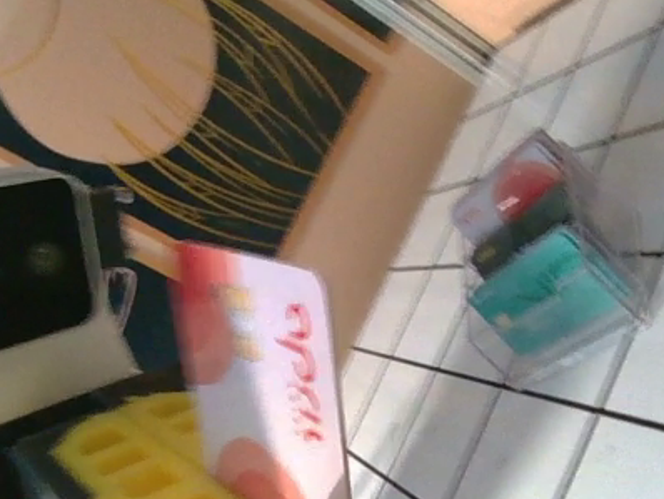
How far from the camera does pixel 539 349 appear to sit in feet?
1.372

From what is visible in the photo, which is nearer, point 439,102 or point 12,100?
point 12,100

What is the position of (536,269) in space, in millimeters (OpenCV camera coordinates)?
(125, 13, 404)

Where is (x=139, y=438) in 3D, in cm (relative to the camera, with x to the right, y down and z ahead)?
(-4.3, 4.2, 14.2)

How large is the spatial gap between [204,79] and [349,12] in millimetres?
207

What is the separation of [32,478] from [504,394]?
0.369 m

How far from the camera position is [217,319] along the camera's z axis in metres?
0.108

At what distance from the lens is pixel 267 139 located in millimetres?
824

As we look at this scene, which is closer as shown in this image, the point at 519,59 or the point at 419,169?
the point at 519,59

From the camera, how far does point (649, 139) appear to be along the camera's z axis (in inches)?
17.89

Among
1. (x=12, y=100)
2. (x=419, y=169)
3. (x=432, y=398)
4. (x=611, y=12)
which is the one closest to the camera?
(x=432, y=398)

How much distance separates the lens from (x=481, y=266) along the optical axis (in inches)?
17.86

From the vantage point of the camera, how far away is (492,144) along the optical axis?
2.259 feet

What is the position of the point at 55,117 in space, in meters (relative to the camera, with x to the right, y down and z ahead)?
(-0.311, -0.147, 0.753)

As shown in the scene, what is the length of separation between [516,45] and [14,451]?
2.414ft

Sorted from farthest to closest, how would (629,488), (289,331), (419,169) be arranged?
1. (419,169)
2. (629,488)
3. (289,331)

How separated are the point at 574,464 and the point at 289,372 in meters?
0.321

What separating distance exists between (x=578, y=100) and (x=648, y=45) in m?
0.070

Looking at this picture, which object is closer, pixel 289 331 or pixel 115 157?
pixel 289 331

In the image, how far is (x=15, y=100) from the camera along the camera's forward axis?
0.741 metres

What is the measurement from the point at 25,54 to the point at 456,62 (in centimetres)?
52.6

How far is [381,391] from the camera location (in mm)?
624

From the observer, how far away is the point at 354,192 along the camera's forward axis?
847 millimetres
